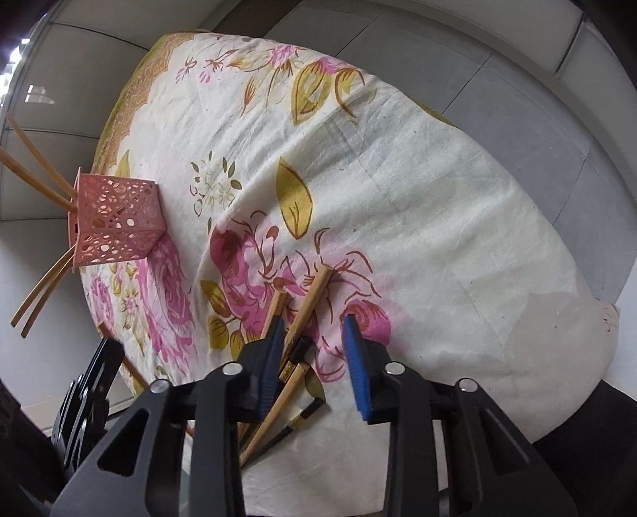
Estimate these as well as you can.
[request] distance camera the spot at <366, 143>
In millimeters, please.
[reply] Around 127 millimeters.
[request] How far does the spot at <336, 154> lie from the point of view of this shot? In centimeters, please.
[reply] About 13.4 centimeters from the camera.
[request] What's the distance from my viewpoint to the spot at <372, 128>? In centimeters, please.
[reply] I'd say 12.4 centimeters.
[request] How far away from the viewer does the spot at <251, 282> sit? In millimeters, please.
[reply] Depth: 172 millimeters.
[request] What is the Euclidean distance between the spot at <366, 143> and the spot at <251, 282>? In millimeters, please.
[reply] Looks like 120 millimeters.
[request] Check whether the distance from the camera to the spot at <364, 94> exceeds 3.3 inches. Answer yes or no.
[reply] Yes.
